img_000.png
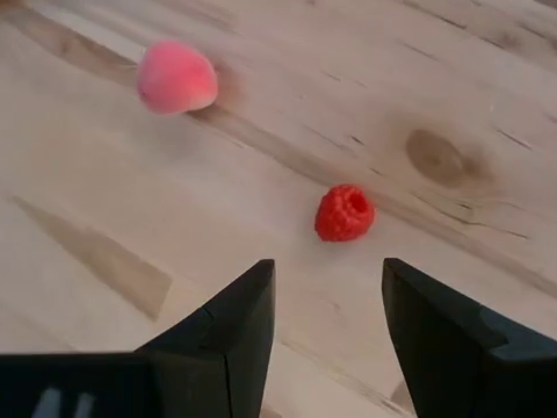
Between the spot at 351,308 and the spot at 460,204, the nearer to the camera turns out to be the spot at 460,204.
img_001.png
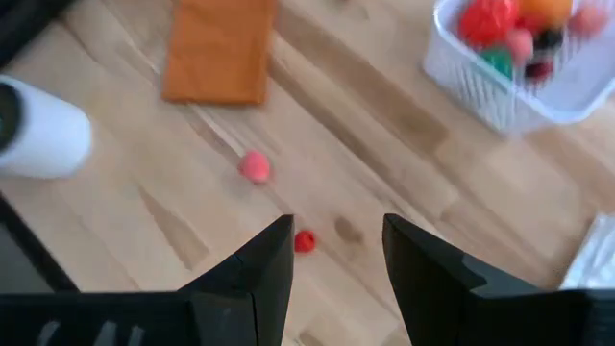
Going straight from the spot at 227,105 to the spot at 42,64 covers 0.250m.
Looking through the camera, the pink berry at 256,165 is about 0.318m away.
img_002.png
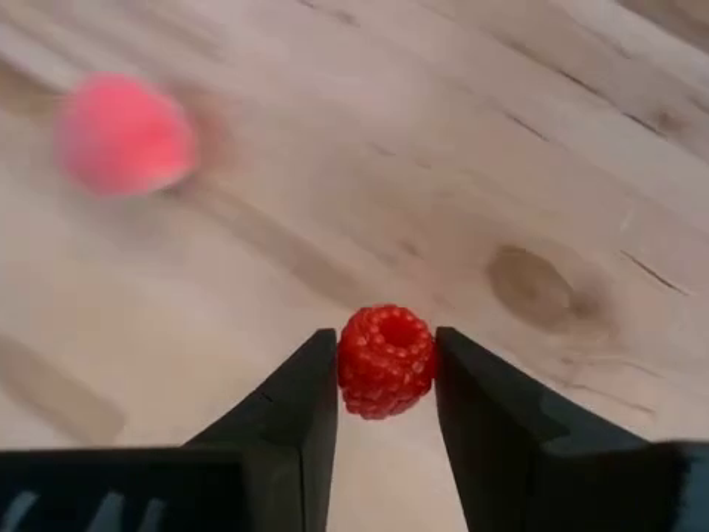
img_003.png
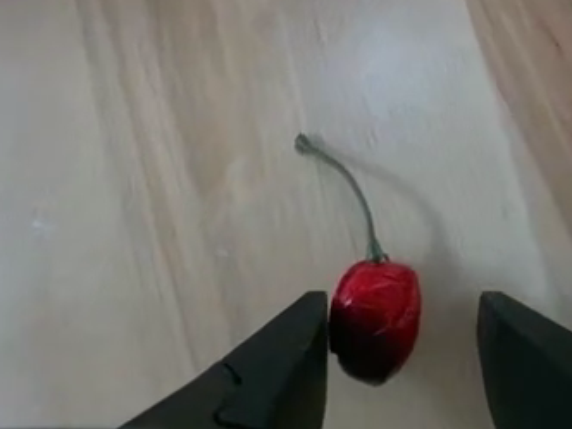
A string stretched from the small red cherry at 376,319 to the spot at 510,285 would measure 0.036m.
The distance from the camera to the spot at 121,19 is 0.137m.
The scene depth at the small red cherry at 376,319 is 0.098m.
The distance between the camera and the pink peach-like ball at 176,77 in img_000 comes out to 0.156m.
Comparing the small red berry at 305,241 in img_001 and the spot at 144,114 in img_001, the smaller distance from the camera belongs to the small red berry at 305,241 in img_001.
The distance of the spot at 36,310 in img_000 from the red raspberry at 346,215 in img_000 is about 0.213m.
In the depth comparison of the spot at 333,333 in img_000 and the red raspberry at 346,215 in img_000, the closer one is the red raspberry at 346,215 in img_000.
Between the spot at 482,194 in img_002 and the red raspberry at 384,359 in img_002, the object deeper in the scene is the spot at 482,194 in img_002.
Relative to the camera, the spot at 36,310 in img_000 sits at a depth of 0.245m.
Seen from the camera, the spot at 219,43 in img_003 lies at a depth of 0.132m.
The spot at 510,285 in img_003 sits 0.114m from the camera.
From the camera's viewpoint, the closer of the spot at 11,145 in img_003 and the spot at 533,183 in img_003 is the spot at 533,183 in img_003.
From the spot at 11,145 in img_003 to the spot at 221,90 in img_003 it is 0.050m.
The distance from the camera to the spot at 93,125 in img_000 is 0.203m.
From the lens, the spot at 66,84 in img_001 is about 0.379m away.
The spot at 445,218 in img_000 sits 0.156m from the camera.
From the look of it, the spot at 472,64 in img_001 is 0.257m from the camera.
